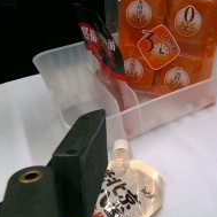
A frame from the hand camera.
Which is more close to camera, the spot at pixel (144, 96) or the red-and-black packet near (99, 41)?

The red-and-black packet near (99, 41)

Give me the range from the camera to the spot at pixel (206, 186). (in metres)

0.240 m

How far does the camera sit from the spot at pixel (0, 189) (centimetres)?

29.1 cm

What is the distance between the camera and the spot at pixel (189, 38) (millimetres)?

320 mm

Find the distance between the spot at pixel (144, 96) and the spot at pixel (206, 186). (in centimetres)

17.6 cm

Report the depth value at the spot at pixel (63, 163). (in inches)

2.7 in

